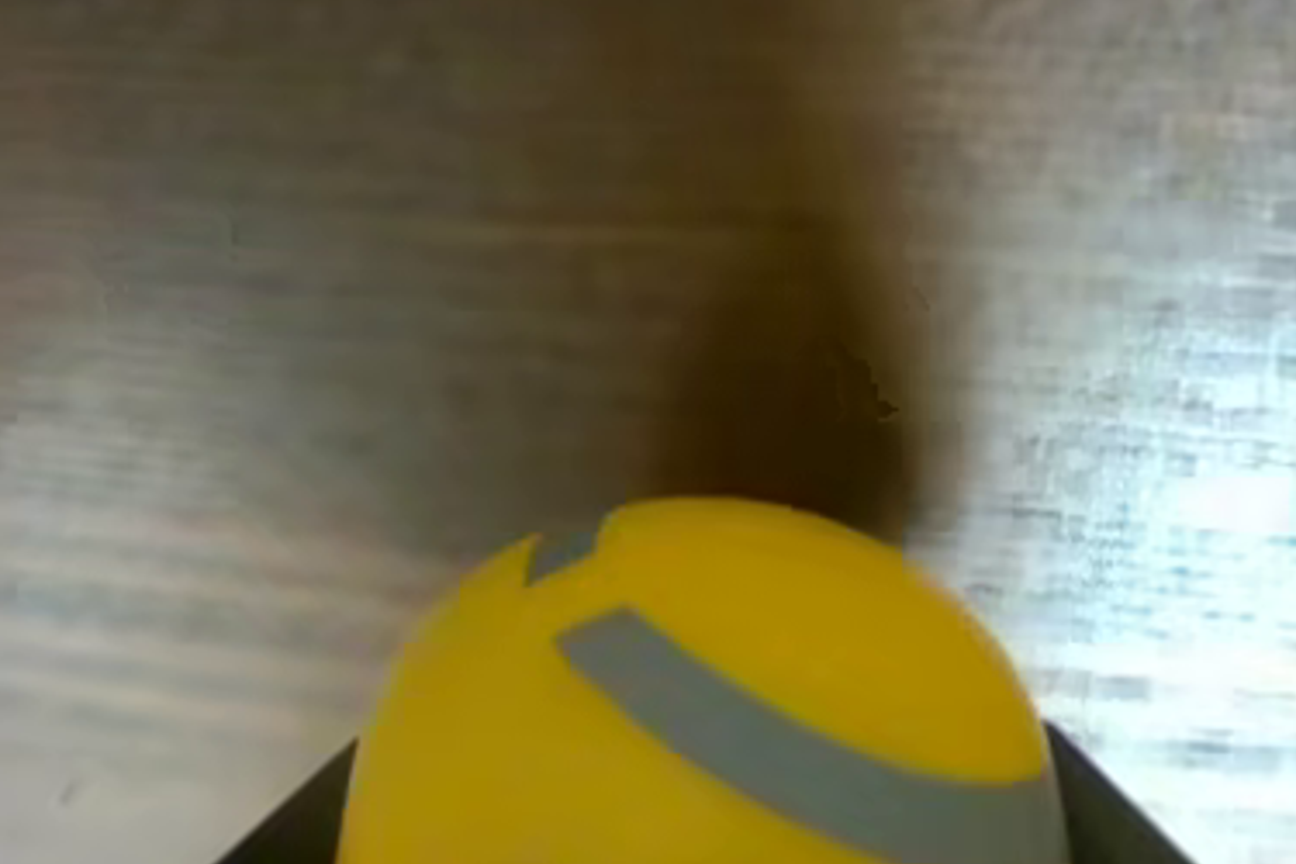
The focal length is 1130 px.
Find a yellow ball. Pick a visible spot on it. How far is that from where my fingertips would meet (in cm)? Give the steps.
Where the fingertips would meet: at (668, 787), depth ≈ 9.5 cm
Yellow ball: at (706, 789), depth ≈ 6.3 cm
Forward = object depth - fingertip depth = 6.3 - 9.5 = -3.2 cm
Right of the fingertips ≈ 0.2 cm
Down from the fingertips ≈ -1.1 cm
Distance = sqrt(forward^2 + right^2 + down^2) = sqrt((-3.2)^2 + 0.2^2 + (-1.1)^2) = 3.4 cm
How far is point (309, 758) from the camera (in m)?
0.14
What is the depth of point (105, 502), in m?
0.12
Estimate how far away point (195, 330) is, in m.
0.11
